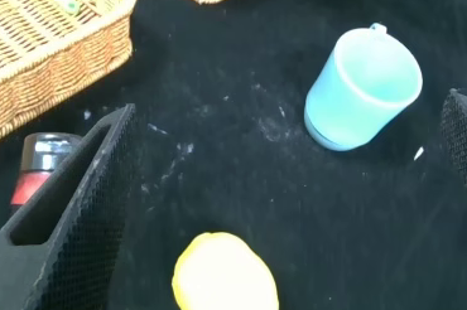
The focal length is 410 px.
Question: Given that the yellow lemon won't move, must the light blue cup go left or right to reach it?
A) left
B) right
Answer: A)

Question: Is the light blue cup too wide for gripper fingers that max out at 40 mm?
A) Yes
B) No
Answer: A)

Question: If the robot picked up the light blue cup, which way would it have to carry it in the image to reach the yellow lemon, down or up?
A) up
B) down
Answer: B)

